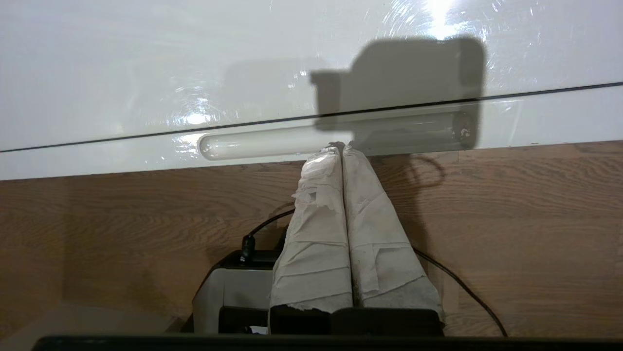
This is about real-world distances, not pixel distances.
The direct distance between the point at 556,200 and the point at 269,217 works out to 67.3 cm.
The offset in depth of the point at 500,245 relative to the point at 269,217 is -16.2 cm.
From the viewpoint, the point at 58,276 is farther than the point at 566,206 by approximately 60.0 cm.
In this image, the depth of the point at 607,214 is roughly 63.6 cm.
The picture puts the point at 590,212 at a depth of 64.4 cm.
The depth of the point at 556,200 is 65.7 cm.
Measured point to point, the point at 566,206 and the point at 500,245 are 15.1 cm apart.
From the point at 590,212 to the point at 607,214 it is 2.8 cm.
